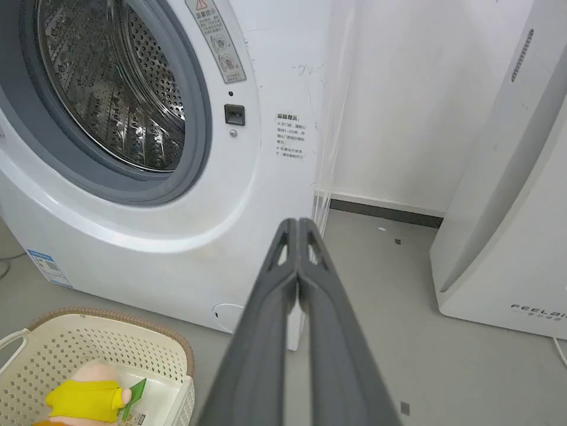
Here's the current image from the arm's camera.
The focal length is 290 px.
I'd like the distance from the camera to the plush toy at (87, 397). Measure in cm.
Approx. 45.0 centimeters.
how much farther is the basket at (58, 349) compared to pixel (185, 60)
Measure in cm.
Approx. 21.6 centimeters.
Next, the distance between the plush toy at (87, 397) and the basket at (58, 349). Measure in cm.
Approx. 12.6 centimeters.
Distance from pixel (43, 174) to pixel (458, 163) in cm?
Approx. 92.5 centimeters.
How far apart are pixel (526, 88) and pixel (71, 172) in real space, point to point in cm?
Approx. 71.9 centimeters.
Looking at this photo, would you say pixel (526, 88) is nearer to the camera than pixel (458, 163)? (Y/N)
Y.
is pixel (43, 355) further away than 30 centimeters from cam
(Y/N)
Y.
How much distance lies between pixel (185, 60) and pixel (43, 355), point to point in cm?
Approx. 54.6 centimeters.
